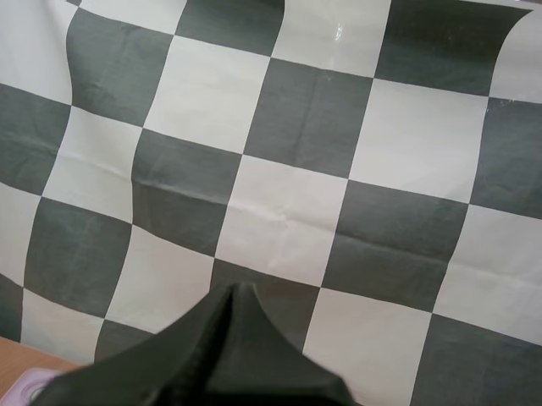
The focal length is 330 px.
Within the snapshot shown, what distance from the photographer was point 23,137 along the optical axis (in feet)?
1.725

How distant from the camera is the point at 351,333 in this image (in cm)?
46.3

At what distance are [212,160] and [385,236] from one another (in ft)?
0.873

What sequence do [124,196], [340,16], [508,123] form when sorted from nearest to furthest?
[508,123] < [340,16] < [124,196]

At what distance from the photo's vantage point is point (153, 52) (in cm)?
49.2

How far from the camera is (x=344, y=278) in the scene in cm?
45.4

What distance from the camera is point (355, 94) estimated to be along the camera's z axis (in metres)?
0.460

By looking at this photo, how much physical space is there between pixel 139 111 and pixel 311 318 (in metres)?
0.399

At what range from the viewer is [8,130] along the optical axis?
52.8cm

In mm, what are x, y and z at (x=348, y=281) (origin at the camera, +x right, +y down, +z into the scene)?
(104, 104, 454)

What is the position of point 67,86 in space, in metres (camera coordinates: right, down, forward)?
(-0.323, -0.188, 0.510)

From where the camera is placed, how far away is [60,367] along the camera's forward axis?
1.626 ft

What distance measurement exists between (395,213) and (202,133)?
29.6 cm

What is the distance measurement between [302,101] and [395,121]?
0.132 meters

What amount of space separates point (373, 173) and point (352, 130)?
67 mm

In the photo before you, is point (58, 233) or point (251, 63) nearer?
point (251, 63)

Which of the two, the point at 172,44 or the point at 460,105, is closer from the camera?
the point at 460,105

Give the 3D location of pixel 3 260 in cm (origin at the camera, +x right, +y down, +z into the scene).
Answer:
(-44.9, 9.1, 54.3)

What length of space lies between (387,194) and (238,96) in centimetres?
25.4

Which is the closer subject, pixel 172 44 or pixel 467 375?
pixel 467 375

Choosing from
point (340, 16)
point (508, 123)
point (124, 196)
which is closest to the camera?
point (508, 123)

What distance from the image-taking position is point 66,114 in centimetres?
51.4

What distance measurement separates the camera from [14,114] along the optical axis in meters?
0.525
